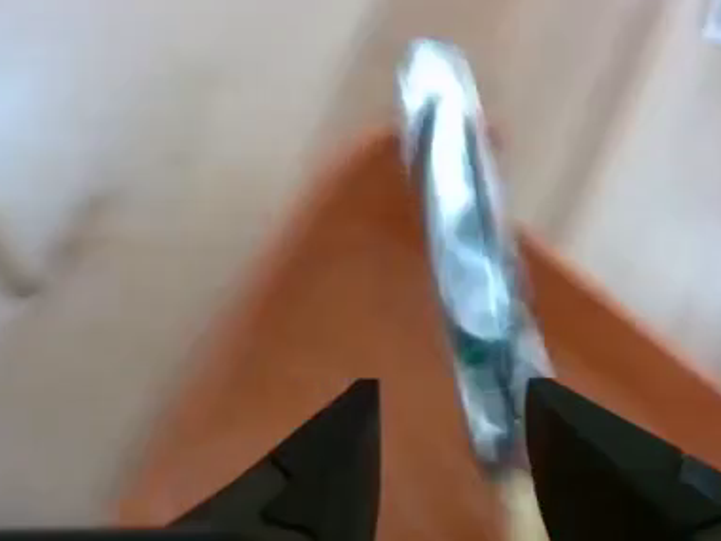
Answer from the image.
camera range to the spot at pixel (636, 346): 20.5cm
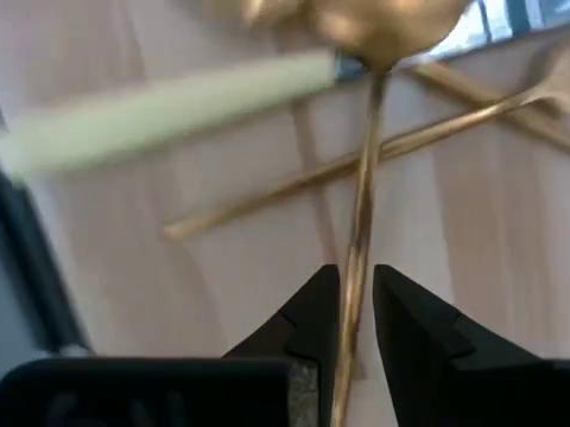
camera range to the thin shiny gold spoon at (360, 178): 12.7cm
